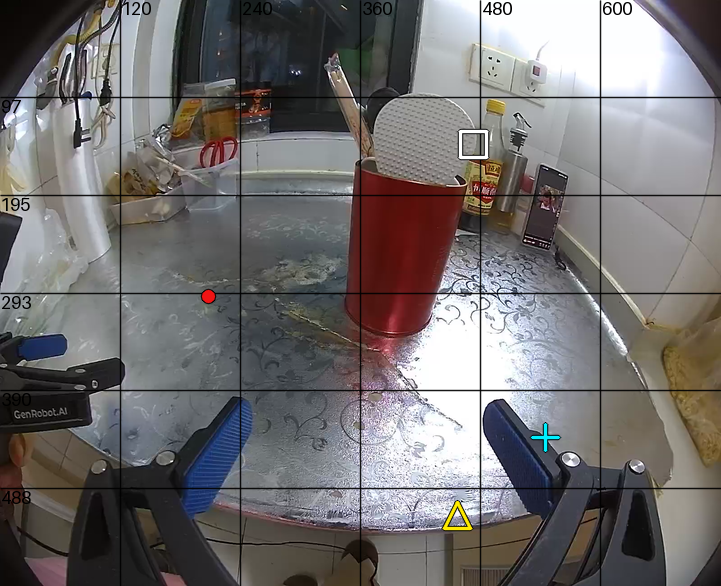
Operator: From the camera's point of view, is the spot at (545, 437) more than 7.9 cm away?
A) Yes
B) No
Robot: A) Yes
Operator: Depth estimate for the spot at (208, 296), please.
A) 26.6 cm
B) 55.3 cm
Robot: A) 26.6 cm
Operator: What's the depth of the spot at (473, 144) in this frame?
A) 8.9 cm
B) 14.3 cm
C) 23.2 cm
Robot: B) 14.3 cm
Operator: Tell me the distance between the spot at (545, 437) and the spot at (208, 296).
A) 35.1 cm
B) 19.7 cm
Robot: A) 35.1 cm
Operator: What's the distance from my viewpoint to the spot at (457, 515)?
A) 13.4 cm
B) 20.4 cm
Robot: A) 13.4 cm
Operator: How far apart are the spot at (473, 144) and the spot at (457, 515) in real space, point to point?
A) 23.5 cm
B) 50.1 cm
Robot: A) 23.5 cm
